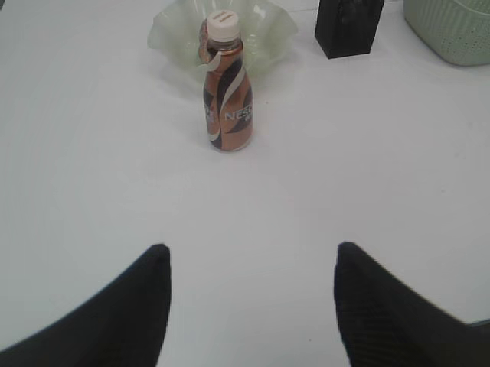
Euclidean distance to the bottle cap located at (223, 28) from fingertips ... 29 cm
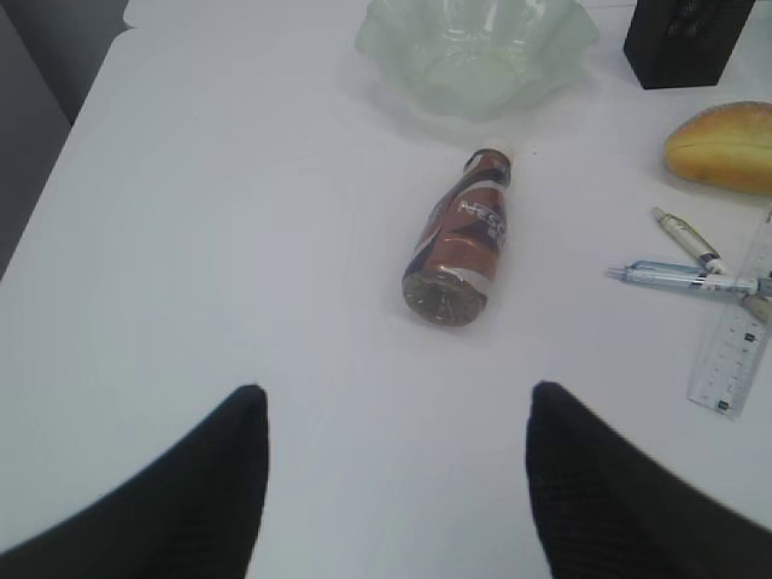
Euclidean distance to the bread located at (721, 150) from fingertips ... 43 cm
